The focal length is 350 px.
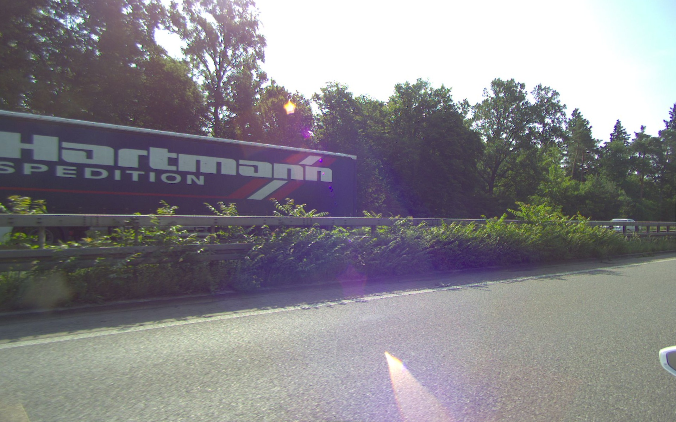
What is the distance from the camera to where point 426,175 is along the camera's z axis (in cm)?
4708

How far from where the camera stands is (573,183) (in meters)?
66.0

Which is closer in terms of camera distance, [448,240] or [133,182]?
[448,240]

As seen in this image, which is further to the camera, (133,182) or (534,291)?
(133,182)

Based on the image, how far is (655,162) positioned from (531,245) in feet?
317

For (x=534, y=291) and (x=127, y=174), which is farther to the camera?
(x=127, y=174)

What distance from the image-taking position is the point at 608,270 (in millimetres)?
9447

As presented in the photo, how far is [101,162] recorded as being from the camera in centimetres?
1112

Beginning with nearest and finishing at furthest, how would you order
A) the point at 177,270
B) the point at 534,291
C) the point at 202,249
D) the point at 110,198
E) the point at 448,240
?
the point at 177,270, the point at 202,249, the point at 534,291, the point at 448,240, the point at 110,198

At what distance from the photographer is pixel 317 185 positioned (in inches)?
601

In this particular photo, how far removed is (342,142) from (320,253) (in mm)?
36727

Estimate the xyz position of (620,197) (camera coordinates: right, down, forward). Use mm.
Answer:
(56129, -3204, 69499)

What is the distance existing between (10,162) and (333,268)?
417 inches

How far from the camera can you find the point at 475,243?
30.9ft

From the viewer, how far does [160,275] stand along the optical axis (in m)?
5.71

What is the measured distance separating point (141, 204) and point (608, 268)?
14.5m

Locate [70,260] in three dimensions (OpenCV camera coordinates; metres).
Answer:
(-4.15, 0.69, 5.33)

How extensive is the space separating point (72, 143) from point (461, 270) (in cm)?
1212

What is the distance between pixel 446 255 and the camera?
903cm

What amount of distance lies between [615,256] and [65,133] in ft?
62.5

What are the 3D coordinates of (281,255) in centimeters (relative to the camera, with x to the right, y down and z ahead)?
(-116, 79, 678)

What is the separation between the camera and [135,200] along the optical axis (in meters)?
11.6

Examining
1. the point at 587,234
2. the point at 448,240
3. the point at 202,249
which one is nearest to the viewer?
the point at 202,249
